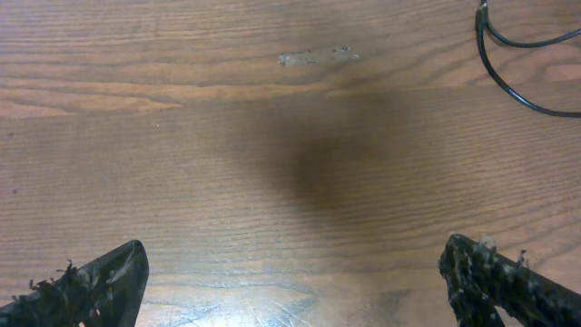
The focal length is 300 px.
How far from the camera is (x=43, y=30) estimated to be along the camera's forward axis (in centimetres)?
30.9

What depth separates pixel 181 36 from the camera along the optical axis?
1.009 ft

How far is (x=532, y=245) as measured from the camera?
0.250 m

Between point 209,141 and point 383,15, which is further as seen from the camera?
point 383,15

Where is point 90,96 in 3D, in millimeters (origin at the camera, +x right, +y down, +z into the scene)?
(-194, -64, 288)

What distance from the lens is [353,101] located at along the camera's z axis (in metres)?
0.287

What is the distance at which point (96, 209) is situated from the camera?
25.7 cm

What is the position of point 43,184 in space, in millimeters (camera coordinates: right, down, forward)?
(-221, 20, 263)

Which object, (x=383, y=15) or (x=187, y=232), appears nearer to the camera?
(x=187, y=232)

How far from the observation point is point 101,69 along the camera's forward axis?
0.296 m

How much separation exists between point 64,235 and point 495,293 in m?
0.304

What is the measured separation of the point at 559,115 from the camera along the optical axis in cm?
28.3

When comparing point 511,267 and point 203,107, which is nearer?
point 511,267

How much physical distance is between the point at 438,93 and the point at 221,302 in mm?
277

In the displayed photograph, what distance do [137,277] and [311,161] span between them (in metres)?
0.196

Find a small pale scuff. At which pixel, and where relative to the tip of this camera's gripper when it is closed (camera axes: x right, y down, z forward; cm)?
[316,55], offset (3.0, -14.4, 20.7)

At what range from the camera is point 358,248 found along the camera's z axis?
250 mm

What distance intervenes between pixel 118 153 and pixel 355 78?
0.238 meters
